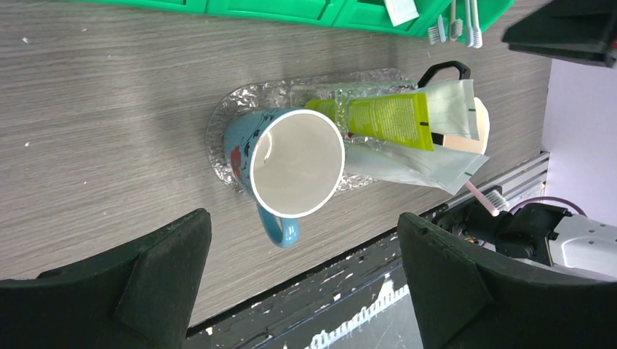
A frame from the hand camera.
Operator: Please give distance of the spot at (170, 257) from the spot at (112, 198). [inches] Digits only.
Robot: 8
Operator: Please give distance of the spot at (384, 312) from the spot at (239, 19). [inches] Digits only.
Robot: 18
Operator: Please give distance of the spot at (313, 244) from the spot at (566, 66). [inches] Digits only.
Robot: 25
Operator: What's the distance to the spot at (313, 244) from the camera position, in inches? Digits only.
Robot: 16
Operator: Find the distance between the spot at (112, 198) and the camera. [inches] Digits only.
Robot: 11
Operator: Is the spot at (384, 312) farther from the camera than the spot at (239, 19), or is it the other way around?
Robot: spot at (384, 312)
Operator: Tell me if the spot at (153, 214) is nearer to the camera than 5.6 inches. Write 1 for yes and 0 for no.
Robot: 0
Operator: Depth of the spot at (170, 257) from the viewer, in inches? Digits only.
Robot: 4
